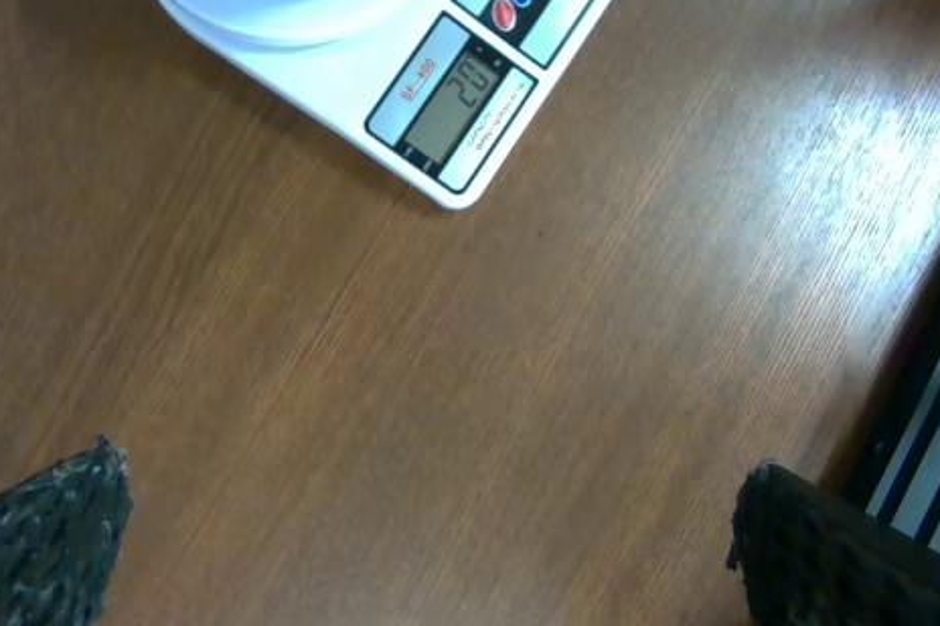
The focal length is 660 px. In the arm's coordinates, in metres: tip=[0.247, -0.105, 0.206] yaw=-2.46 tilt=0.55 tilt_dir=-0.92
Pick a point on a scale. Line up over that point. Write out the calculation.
Scale: at (416, 51)
Where the gripper would land: (430, 376)
Offset right in the image ≈ -0.009 m
Offset up in the image ≈ 0.150 m
Image right, in the arm's axes = (cos(yaw), sin(yaw)) = (cos(-2.46), sin(-2.46)) = (-0.777, -0.630)
Image up, in the arm's axes = (-sin(yaw), cos(yaw)) = (0.630, -0.777)
Move = offset right × image right + offset up × image up = -0.009 × (-0.777, -0.630) + 0.150 × (0.630, -0.777) = (0.101, -0.111) m
Goal = tip + move = (0.247, -0.105) + (0.101, -0.111) = (0.348, -0.216) m
Distance to move = √(0.101² + (-0.111)²) = 0.150 m
Lined up before moving (within 0.02 m)? 0.150 ≥ 0.02, so no
